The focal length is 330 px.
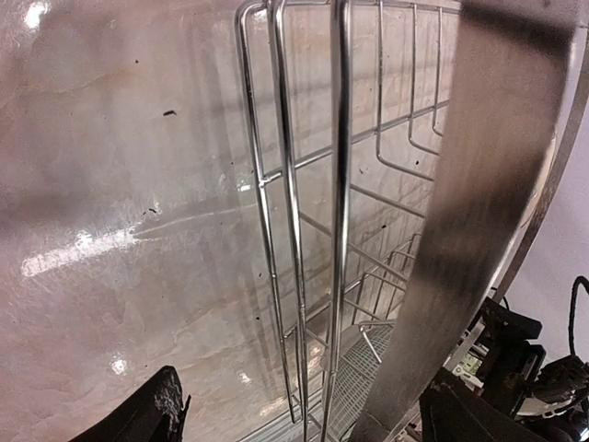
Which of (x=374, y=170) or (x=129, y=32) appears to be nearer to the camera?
(x=129, y=32)

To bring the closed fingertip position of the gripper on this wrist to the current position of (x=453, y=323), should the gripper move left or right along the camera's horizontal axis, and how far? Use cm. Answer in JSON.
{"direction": "right", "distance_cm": 2.5}

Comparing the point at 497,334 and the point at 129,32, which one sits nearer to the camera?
the point at 129,32

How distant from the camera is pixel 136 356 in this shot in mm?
155

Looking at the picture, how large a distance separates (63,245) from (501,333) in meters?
0.370

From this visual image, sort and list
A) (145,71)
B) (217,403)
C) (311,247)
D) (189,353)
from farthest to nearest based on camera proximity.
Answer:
(217,403)
(311,247)
(189,353)
(145,71)

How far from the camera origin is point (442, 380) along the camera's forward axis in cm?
7.3

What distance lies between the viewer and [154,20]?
0.089 meters

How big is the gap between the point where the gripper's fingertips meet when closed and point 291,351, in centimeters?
18.4

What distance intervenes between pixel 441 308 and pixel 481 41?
0.041m

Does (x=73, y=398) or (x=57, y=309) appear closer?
(x=57, y=309)

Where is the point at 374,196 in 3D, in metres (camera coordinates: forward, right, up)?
(0.224, 0.055, 0.018)

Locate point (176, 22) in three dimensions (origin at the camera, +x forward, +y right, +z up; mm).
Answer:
(94, -42, 70)

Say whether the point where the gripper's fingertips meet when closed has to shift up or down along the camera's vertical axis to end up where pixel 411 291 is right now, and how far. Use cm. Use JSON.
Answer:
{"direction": "up", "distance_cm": 3.9}

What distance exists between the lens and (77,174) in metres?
0.097

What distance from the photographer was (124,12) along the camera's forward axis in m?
0.081

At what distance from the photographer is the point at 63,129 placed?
87 mm

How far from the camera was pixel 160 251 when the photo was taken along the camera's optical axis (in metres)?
0.137

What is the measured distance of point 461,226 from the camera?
41mm

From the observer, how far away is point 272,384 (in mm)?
282

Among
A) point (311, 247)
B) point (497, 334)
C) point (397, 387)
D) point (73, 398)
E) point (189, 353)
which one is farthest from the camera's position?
point (497, 334)

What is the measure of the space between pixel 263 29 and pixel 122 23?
0.188 feet

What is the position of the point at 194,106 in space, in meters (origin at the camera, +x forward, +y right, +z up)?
(0.116, -0.039, 0.045)

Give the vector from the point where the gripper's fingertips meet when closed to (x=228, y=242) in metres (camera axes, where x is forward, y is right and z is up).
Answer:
(0.068, -0.035, 0.040)

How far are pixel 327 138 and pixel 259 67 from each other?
6.0 cm

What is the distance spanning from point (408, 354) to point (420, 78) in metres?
0.204

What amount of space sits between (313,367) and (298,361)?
45 millimetres
